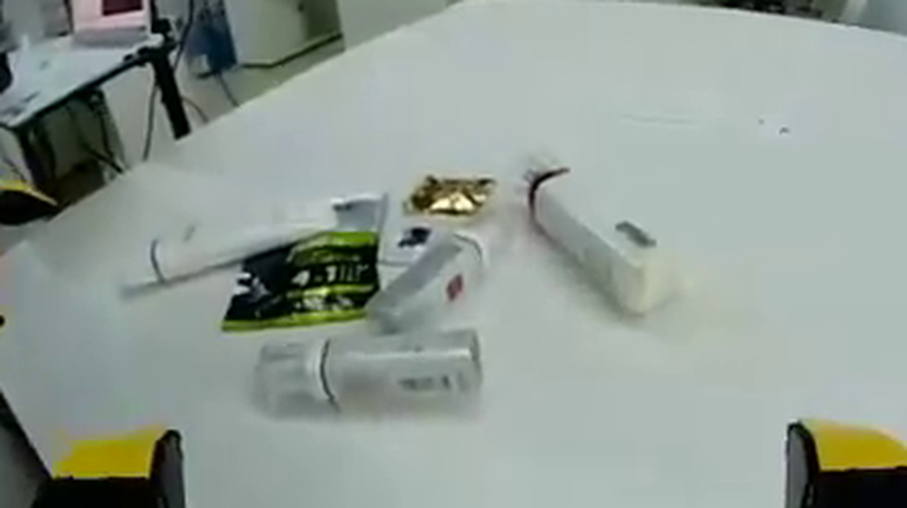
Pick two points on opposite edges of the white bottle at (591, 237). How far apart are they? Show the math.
Physical size ≈ 4.3 cm
Opposite edges: (571, 258), (618, 211)
Apparent size = √((618 − 571)² + (258 − 211)²) = 66 px
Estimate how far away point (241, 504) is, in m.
0.229
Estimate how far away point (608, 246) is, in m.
0.329
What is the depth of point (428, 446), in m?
0.259
